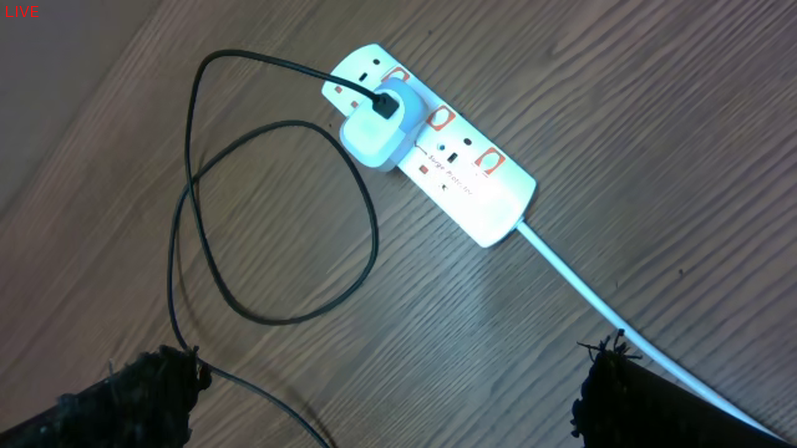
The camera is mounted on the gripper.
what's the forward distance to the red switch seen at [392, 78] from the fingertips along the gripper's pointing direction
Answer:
10.2in.
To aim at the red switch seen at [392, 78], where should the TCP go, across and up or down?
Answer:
Left by 0.1in, then up by 1.7in.
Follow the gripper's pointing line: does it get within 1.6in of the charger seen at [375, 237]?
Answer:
No.
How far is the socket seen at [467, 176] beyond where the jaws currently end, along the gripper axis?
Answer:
9.1in.
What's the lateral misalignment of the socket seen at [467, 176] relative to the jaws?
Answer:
Right by 2.2in.
